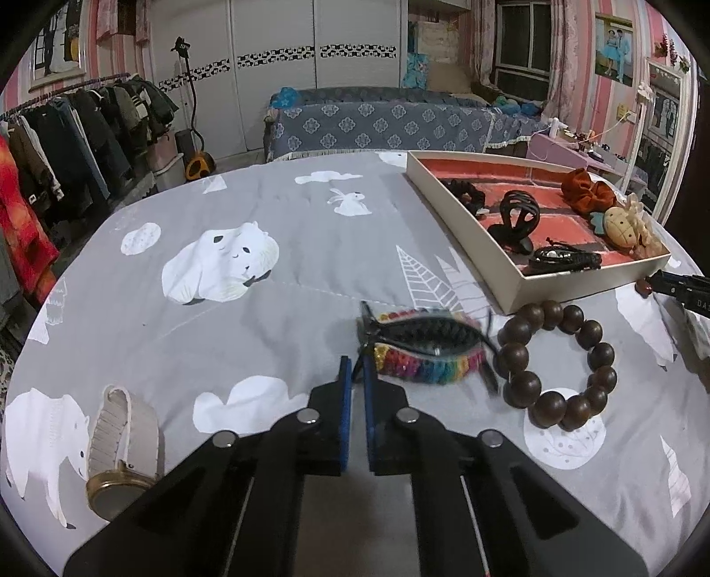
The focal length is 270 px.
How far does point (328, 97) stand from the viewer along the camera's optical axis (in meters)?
2.313

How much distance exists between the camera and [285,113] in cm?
108.2

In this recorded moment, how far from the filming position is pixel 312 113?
3.663ft

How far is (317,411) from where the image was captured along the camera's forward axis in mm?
79

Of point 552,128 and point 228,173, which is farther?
point 552,128

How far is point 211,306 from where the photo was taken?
0.172m

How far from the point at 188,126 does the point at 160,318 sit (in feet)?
10.992

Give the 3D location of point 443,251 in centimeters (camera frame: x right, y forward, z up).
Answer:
(7.2, 21.4, 3.2)

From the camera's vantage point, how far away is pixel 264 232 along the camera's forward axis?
0.233 meters

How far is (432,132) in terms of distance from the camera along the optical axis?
1.301m

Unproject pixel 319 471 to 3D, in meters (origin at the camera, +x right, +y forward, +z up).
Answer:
(-0.010, 0.063, -0.049)

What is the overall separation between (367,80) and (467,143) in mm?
2078

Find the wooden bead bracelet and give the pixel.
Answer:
(559,359)

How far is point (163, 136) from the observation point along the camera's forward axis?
178.3 centimetres

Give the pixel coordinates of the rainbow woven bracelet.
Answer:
(426, 361)

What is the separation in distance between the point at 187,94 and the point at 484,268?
351.4 cm

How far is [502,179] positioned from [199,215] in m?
0.401

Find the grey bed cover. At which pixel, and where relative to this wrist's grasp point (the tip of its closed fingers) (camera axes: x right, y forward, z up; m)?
(266, 319), offset (-0.055, 0.034, 0.017)

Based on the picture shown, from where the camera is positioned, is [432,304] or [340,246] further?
[340,246]

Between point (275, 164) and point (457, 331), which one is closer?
point (457, 331)
